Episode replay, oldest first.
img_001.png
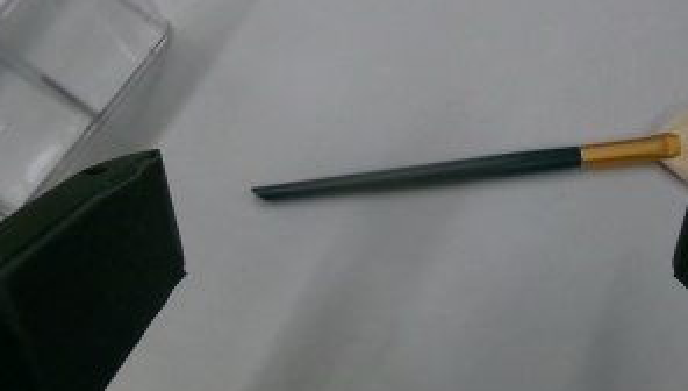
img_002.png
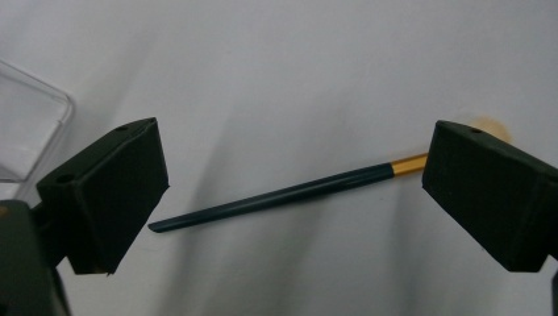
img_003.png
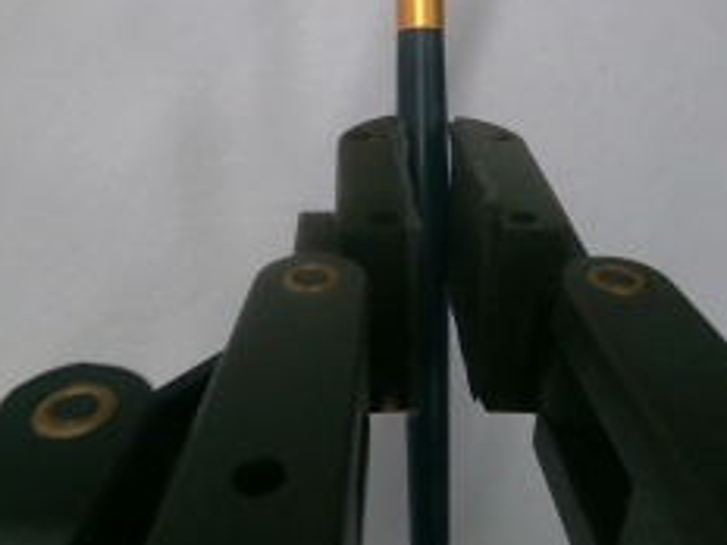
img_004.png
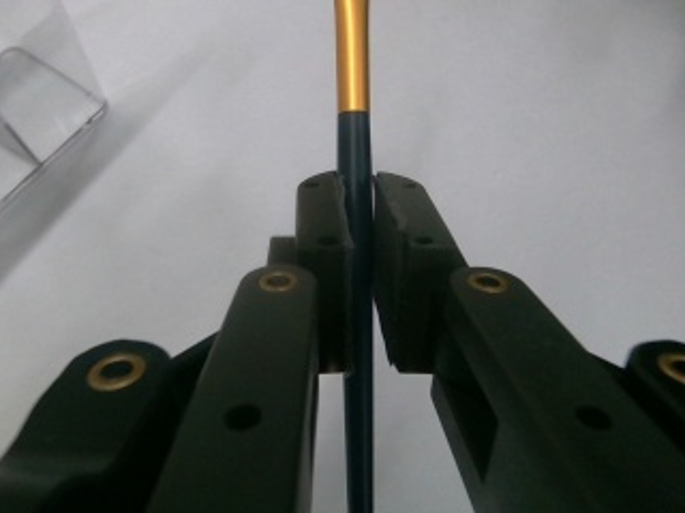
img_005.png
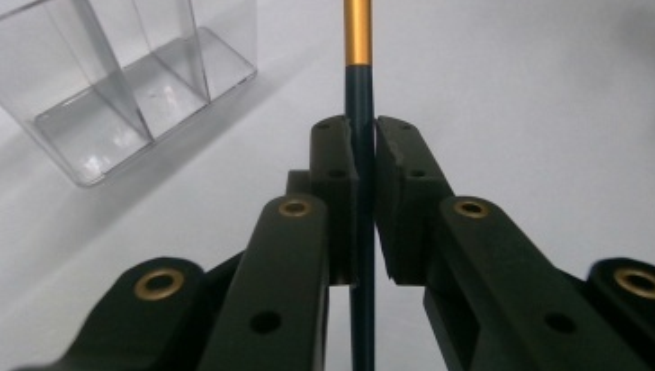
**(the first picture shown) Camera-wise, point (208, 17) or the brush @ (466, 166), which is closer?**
the brush @ (466, 166)

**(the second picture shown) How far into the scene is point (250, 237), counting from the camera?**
roughly 12.9 cm

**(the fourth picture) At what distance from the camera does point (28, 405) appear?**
roughly 16.0 cm

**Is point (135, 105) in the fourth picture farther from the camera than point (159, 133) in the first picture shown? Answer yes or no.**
yes

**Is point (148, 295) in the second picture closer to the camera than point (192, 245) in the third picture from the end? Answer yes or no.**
yes

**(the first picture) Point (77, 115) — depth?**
roughly 18.2 cm

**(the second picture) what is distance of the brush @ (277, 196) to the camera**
roughly 12.8 cm

